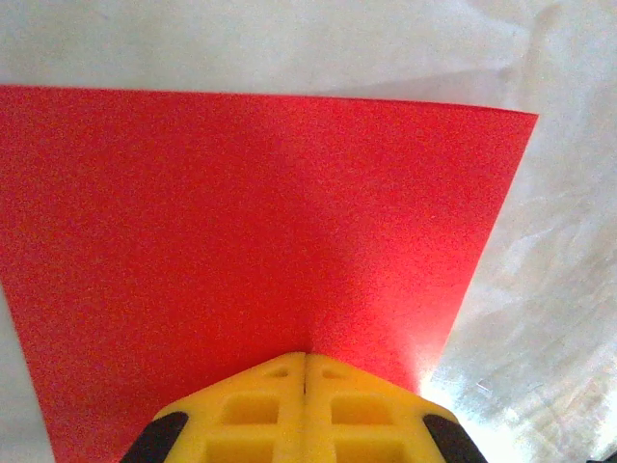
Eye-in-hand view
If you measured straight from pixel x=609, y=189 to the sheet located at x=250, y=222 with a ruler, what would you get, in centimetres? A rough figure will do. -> Roughly 13 centimetres.
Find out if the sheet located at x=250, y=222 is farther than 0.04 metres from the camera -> Yes.
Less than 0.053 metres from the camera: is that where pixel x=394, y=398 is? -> No.
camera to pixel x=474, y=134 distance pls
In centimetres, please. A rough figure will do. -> Roughly 9 centimetres.
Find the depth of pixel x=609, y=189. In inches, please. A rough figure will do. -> Roughly 5 inches.
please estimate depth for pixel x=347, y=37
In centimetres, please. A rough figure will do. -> Roughly 6 centimetres.
